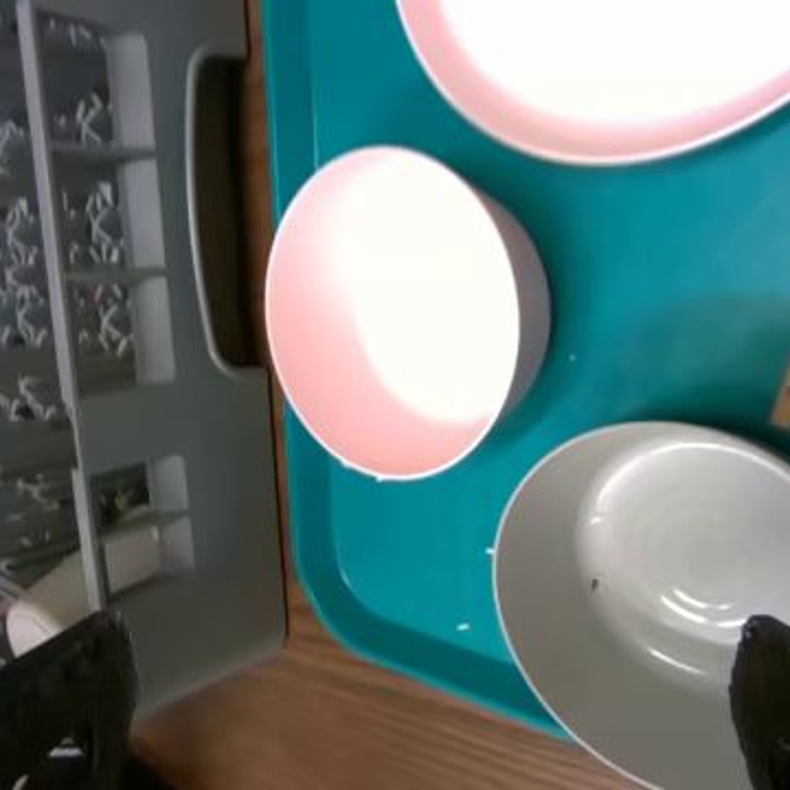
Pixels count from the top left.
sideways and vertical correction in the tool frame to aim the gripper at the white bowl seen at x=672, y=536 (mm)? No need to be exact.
85 millimeters right / 81 millimeters down.

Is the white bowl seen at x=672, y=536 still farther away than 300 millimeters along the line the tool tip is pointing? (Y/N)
N.

